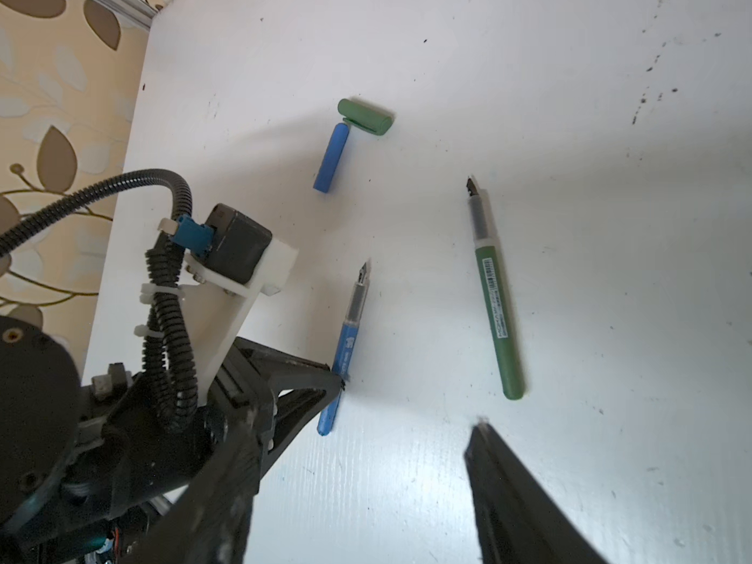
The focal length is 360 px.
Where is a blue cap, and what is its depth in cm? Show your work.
Location: (331, 158)
Edge pixels: (320, 191), (344, 124)
Apparent size = √((344 − 320)² + (191 − 124)²) = 71 px
True size ≈ 5.8 cm
Depth = focal length × true size ÷ apparent size = 360 × 5.8 ÷ 71 = 29.4 cm
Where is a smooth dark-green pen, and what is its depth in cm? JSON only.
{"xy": [494, 305], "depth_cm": 20.5}
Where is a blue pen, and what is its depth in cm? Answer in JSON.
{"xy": [352, 326], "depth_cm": 27.1}
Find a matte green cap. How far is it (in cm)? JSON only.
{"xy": [366, 115], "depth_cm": 29.3}
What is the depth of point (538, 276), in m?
0.203
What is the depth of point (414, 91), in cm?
28.0
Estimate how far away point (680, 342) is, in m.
0.162
